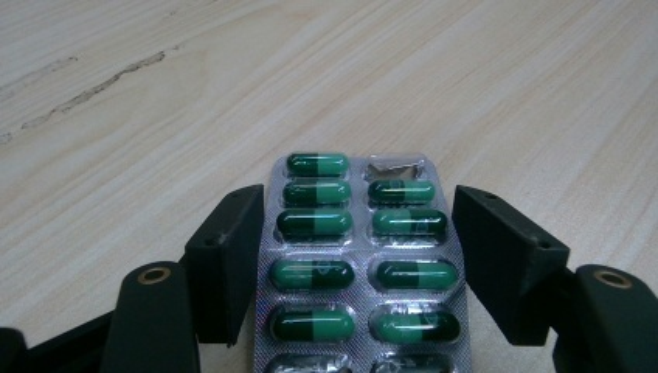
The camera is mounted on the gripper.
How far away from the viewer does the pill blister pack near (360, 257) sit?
About 8.4 centimeters.
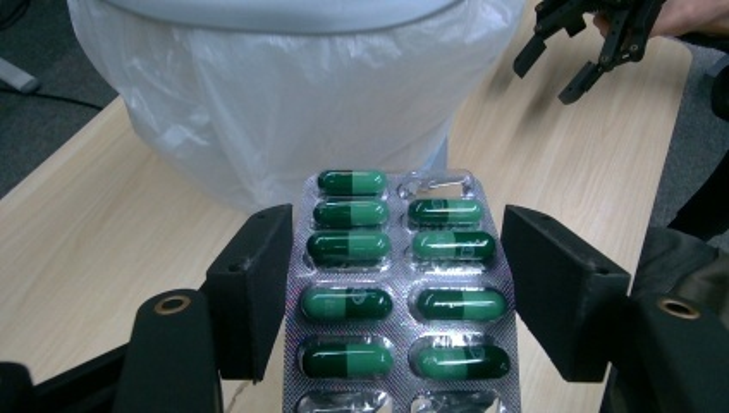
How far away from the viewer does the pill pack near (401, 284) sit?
About 8.1 centimeters.
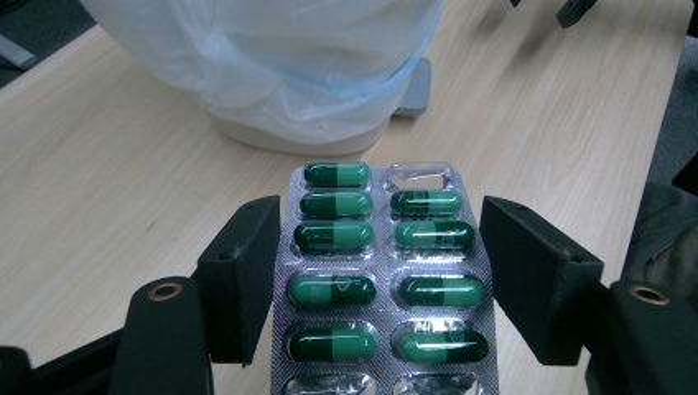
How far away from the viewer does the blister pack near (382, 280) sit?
About 8.0 centimeters.
